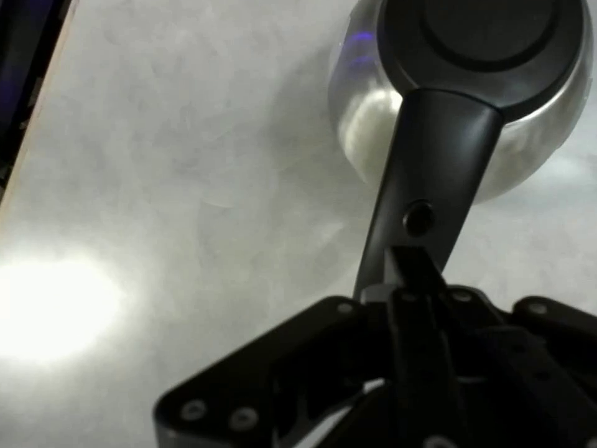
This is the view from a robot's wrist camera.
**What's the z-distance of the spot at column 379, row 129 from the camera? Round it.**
23 cm

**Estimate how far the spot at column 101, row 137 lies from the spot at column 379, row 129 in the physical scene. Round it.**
33 cm

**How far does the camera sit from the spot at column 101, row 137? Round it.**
46 cm

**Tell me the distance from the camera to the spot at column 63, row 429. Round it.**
50 cm

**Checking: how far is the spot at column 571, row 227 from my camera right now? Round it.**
39 cm

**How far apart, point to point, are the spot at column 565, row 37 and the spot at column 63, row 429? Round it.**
56 cm

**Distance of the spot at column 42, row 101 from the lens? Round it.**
47 cm

